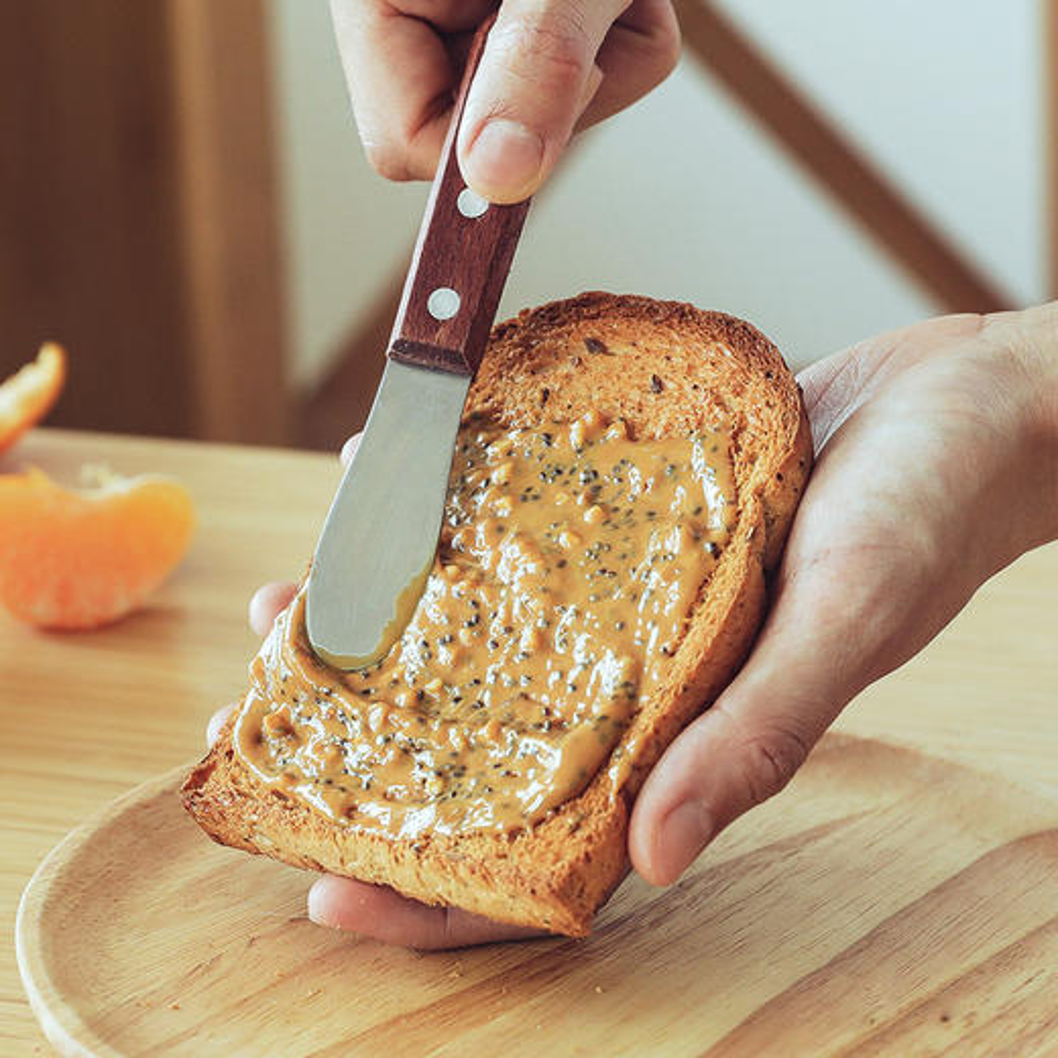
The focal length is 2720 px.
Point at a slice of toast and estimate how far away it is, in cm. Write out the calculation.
Position in the image: (715, 641)
Edges: (416, 898), (739, 324)
Size in the image = sqrt((739 - 416)^2 + (898 - 324)^2) = 659 px
True size ≈ 12.1 cm
Depth = focal length * true size / size in the image = 2720 * 12.1 / 659 = 49.9 cm
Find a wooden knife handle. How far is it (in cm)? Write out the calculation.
Position in the image: (454, 259)
Edges: (442, 369), (491, 19)
Size in the image = sqrt((491 - 442)^2 + (369 - 19)^2) = 353 px
True size ≈ 6.7 cm
Depth = focal length * true size / size in the image = 2720 * 6.7 / 353 = 51.6 cm
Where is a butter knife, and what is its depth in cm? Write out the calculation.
Position in the image: (409, 420)
Edges: (342, 664), (489, 23)
Size in the image = sqrt((489 - 342)^2 + (664 - 23)^2) = 658 px
True size ≈ 12.4 cm
Depth = focal length * true size / size in the image = 2720 * 12.4 / 658 = 51.3 cm
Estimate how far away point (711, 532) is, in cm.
49.7
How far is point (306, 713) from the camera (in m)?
0.501
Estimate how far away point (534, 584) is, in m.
0.496
